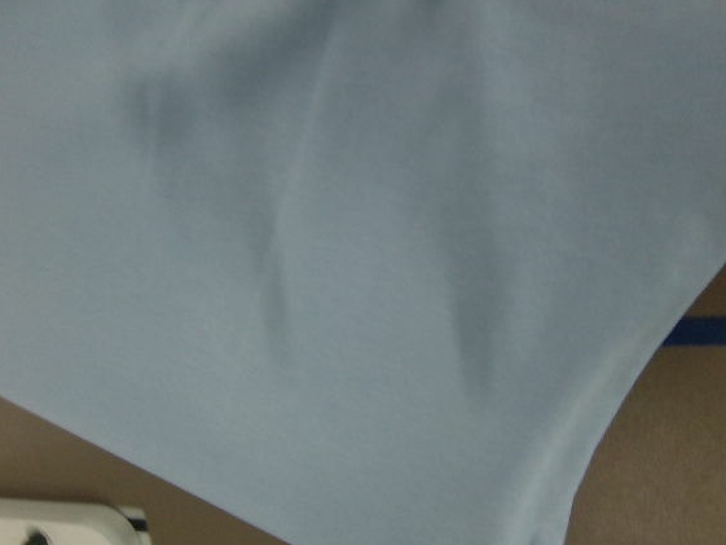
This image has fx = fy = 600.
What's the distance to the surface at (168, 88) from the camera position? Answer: Maybe 21.9 cm.
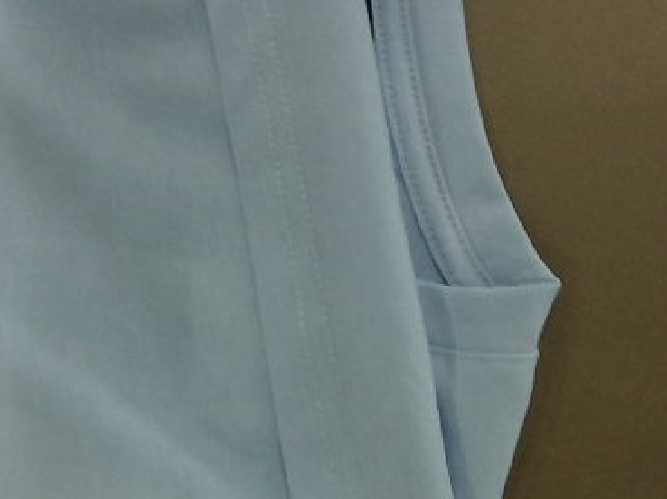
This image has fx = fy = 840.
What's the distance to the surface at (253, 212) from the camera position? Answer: Maybe 23.3 cm.
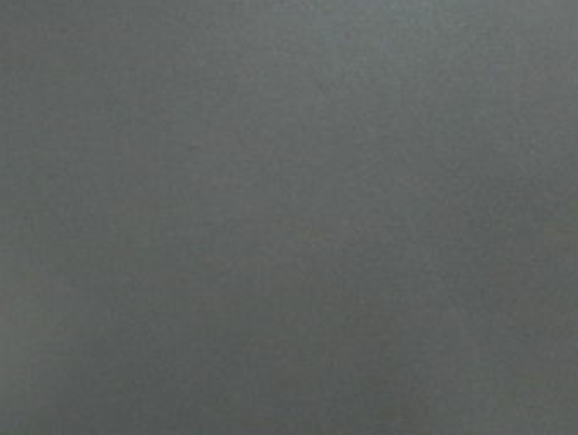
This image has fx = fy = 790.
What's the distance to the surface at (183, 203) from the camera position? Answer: Maybe 25.9 cm.
